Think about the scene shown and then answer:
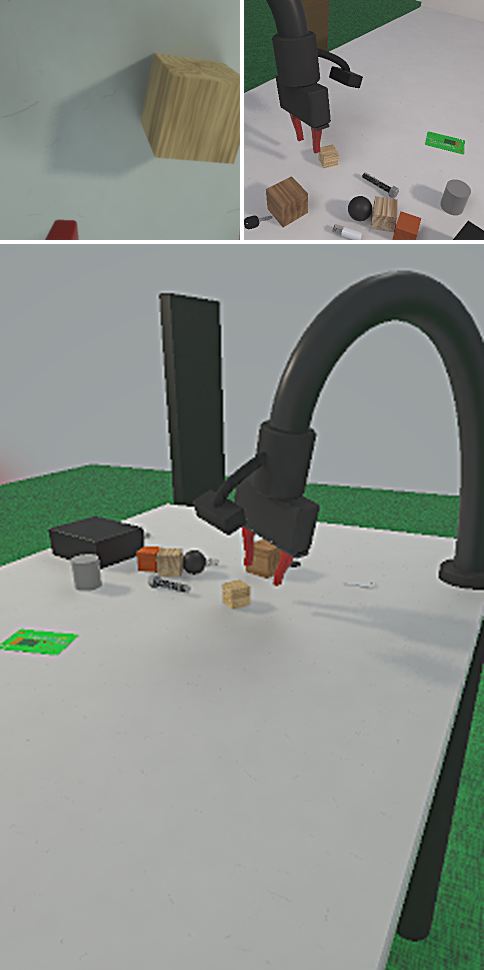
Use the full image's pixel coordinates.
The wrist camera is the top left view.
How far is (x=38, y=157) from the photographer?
0.514ft

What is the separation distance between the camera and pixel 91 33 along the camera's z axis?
139 mm

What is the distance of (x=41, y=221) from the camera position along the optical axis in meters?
0.169

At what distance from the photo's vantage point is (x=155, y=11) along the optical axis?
0.138 m

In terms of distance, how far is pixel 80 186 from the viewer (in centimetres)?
16.5

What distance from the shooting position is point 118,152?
6.31 inches

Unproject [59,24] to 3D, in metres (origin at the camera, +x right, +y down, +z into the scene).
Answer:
(-0.022, -0.034, 0.136)

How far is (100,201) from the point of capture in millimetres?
169

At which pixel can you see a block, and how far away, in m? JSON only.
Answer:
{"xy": [195, 109], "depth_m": 0.124}

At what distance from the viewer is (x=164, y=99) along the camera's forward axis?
12.5 cm

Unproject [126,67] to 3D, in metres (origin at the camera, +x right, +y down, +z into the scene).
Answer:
(0.003, -0.020, 0.145)
